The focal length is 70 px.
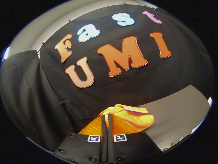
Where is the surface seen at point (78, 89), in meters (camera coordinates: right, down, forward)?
(-0.352, 0.104, 0.804)

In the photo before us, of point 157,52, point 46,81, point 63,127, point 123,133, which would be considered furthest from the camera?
point 46,81

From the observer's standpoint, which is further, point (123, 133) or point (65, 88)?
point (65, 88)

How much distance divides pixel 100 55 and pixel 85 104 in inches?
27.97

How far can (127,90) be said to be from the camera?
718 millimetres

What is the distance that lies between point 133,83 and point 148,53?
0.358 meters

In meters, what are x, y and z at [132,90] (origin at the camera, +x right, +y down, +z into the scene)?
(0.243, 0.098, 0.710)

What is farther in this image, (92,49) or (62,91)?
(62,91)

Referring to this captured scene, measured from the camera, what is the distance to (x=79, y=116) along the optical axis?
33.45 inches

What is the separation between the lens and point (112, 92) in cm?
75.0

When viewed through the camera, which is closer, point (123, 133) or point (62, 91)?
point (123, 133)

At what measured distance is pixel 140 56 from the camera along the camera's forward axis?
0.567m

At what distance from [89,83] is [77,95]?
26.3cm

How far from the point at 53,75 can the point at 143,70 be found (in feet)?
3.516

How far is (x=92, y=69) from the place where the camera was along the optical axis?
2.215ft

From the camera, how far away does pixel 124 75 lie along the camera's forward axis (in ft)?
2.167

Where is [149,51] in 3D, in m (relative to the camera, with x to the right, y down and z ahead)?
(0.369, -0.321, 0.531)

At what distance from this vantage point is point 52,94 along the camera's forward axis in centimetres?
71.4

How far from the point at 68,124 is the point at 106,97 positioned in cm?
67.2

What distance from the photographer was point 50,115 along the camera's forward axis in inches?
23.09

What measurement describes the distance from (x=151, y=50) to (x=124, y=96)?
0.599 metres

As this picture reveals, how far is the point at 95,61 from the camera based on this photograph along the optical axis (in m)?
0.639

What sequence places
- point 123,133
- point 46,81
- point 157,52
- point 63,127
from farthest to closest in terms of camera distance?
point 46,81
point 63,127
point 157,52
point 123,133
